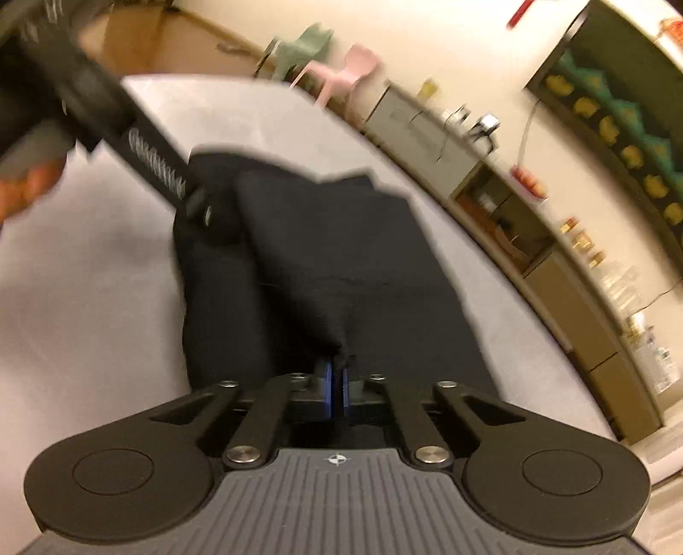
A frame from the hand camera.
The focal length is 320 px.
What distance is the point at (x=459, y=137) from the camera at? about 1.33 metres
Of the point at (x=456, y=179) and the point at (x=475, y=312), which sits deeper in the scene? the point at (x=456, y=179)
Would you say the point at (x=561, y=89) is behind the point at (x=525, y=140), depth-wise, from the camera's view? (yes/no) no
Camera-to-point at (x=415, y=135) range? about 1.46 metres
Please estimate how far the point at (x=561, y=89) lies from the point at (x=456, y=179). about 0.80 metres
How far off is the point at (x=614, y=330) from the point at (x=475, y=312)? about 1.40 metres
How far back from the lens is the point at (x=614, y=330)? about 1.08 metres
What's the length of the vector from the point at (x=415, y=135) to the point at (x=525, y=140)? about 0.63 metres
